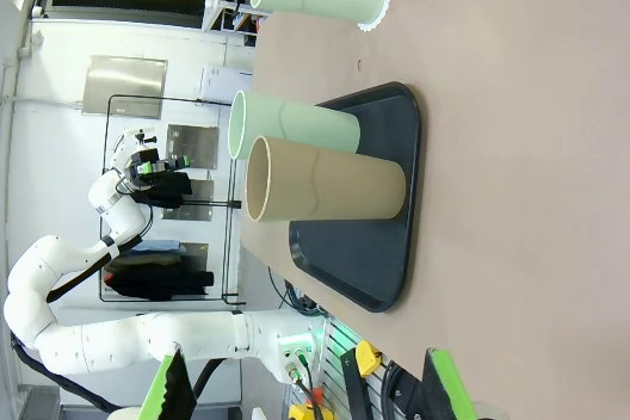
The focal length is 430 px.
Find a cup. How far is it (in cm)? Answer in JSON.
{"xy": [259, 116], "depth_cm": 48.4}
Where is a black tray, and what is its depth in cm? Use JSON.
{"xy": [359, 257], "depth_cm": 54.6}
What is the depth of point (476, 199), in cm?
35.7
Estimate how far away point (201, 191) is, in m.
4.231
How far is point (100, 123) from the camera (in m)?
3.831
